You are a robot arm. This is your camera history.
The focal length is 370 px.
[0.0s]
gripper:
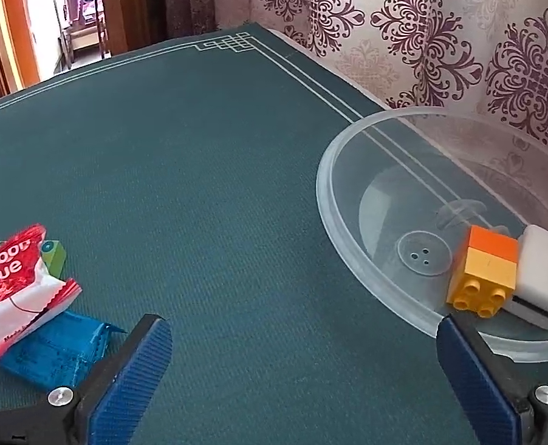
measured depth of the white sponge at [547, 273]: 173 millimetres.
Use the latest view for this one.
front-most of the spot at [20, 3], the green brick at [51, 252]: The green brick at [51, 252].
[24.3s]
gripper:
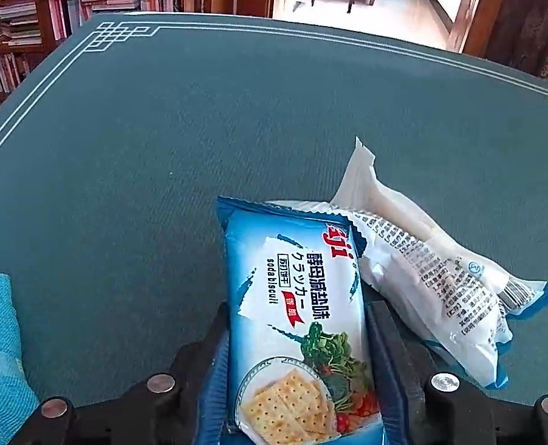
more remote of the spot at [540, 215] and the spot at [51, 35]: The spot at [51, 35].
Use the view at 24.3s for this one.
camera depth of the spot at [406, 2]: 3016 millimetres.
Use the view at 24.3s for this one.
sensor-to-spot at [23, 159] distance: 232 millimetres.
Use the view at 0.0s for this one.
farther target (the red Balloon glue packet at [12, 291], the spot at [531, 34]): The spot at [531, 34].
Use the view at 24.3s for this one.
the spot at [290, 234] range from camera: 126 millimetres.
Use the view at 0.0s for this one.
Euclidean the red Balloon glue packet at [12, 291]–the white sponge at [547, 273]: 287 millimetres.
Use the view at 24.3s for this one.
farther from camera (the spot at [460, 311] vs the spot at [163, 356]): The spot at [163, 356].
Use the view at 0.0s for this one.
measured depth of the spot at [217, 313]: 199 millimetres.
